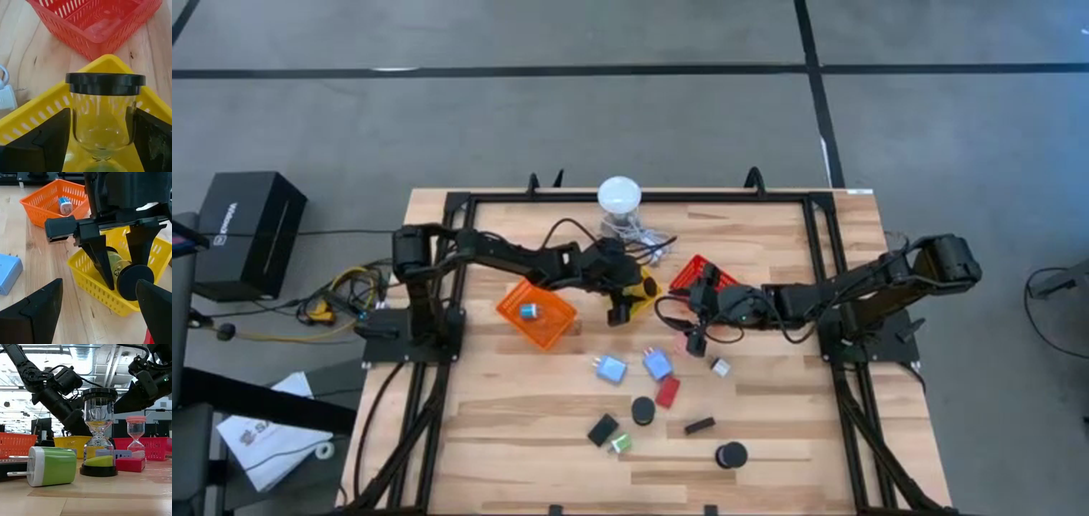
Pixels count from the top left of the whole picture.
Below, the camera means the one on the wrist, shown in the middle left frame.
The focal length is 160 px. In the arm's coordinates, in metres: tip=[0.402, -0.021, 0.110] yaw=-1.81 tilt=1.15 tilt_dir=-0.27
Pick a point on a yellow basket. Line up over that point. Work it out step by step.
Yellow basket: pixel (110, 301)
Spot straight below the gripper: (85, 342)
Gap right in the picture ≈ 0.031 m
Gap up in the picture ≈ 0.043 m
Picture right, in the arm's axes = (cos(yaw), sin(yaw)) = (cos(-1.81), sin(-1.81)) = (-0.237, -0.972)
Picture up, in the arm's axes = (-sin(yaw), cos(yaw)) = (0.972, -0.237)
Move = gap right × picture right + gap up × picture up = 0.031 × (-0.237, -0.972) + 0.043 × (0.972, -0.237) = (0.034, -0.040) m
Goal = tip + move = (0.402, -0.021) + (0.034, -0.040) = (0.436, -0.061) m
Length of the move = √(0.034² + (-0.040)²) = 0.052 m
Lined up before moving (within 0.02 m)? 0.052 ≥ 0.02, so no
